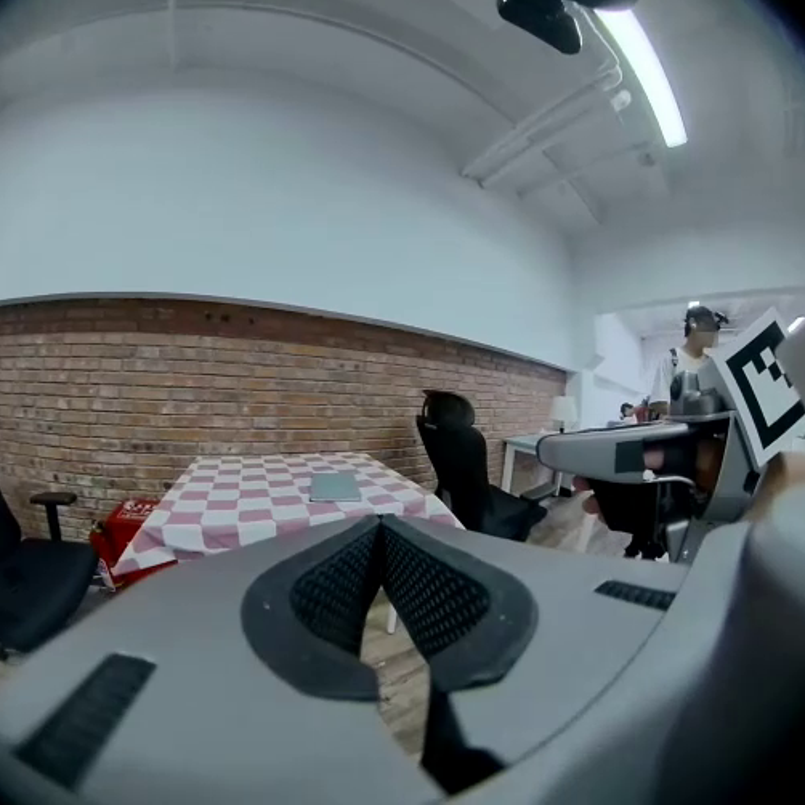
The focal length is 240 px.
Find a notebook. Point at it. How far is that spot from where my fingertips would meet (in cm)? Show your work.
Where the fingertips would meet: at (394, 508), depth ≈ 11.0 cm
Notebook: at (339, 485), depth ≈ 77.8 cm
Ahead = object depth - fingertip depth = 77.8 - 11.0 = 66.8 cm
Right of the fingertips ≈ -13.6 cm
Down from the fingertips ≈ 24.0 cm
Distance = sqrt(ahead^2 + right^2 + down^2) = sqrt(66.8^2 + (-13.6)^2 + 24.0^2) = 72.3 cm
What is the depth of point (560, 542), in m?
1.45
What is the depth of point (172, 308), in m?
0.84
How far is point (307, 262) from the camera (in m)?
0.98
